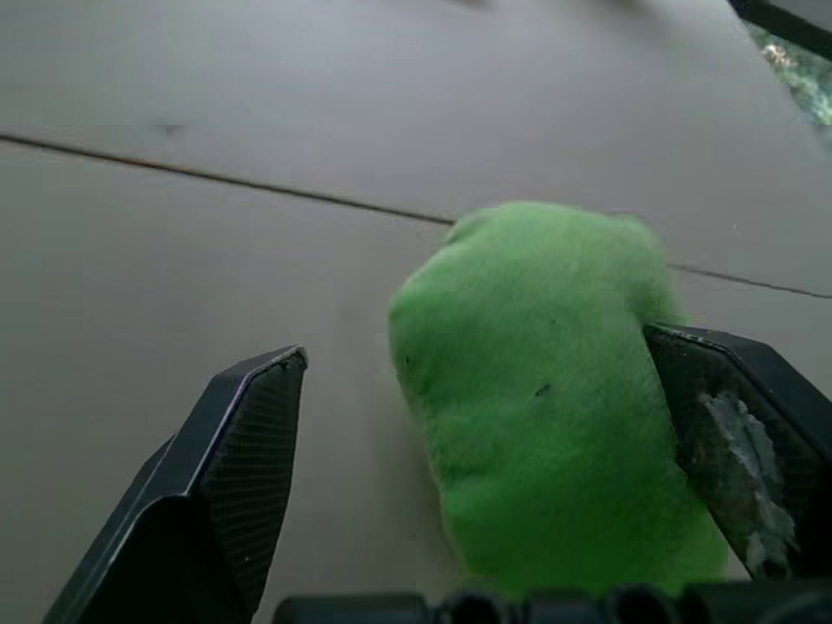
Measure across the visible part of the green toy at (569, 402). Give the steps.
Real span ~ 4.6 cm
Edge pixels: (422, 433), (660, 383)
Span in pixels = sqrt((660 - 422)**2 + (433 - 383)**2) = 243 px
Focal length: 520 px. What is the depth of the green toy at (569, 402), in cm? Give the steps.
Depth = focal length * real span / span in pixels = 520 * 4.6 / 243 = 9.8 cm
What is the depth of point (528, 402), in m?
0.095
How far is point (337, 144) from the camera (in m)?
0.187
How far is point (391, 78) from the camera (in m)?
0.220
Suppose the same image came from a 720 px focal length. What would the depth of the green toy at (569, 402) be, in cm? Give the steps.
Depth = focal length * real span / span in pixels = 720 * 4.6 / 243 = 13.6 cm
